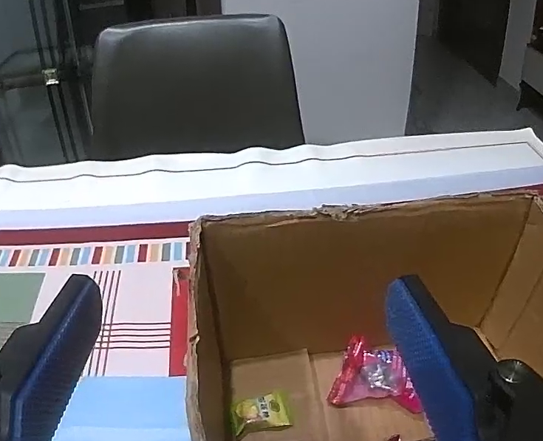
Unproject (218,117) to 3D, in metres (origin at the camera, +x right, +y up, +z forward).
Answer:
(-0.096, 0.187, 0.808)

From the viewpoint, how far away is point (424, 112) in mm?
2253

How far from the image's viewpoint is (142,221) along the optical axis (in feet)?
1.60

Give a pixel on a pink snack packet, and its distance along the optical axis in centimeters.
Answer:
(371, 375), 31.2 centimeters

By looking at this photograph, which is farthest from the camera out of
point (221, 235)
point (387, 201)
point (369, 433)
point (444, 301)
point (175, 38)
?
point (175, 38)

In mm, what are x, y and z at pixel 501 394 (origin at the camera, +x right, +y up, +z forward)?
(46, -36, 78)

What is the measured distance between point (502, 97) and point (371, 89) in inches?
61.22

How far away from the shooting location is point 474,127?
213.9 cm

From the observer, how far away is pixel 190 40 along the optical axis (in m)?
0.77

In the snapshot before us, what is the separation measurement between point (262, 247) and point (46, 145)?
1496 millimetres

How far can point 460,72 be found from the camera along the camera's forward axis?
271.2 cm

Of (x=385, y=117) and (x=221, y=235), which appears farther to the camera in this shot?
(x=385, y=117)

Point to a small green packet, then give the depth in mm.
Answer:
(262,411), 303 mm

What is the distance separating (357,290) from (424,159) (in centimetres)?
33.5

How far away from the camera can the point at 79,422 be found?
30.0cm

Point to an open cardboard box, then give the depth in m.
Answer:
(249,287), 0.292 m

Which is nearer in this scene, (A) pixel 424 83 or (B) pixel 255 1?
(B) pixel 255 1

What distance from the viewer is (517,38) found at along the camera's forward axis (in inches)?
86.92

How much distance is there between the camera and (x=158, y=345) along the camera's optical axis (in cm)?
36.4

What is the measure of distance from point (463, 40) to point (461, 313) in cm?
311.2
